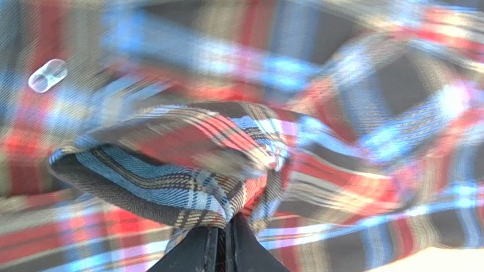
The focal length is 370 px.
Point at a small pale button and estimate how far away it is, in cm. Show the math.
Location: (48, 75)
Endpoints: (31, 89), (65, 63)
Span in the image = √((65 − 31)² + (89 − 63)²) = 43 px
Physical span ≈ 2.4 cm
Depth = focal length × physical span / span in the image = 370 × 2.4 / 43 = 20.7 cm
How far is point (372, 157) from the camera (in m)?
0.29
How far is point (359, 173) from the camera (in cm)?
28.5
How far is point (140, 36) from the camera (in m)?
0.23
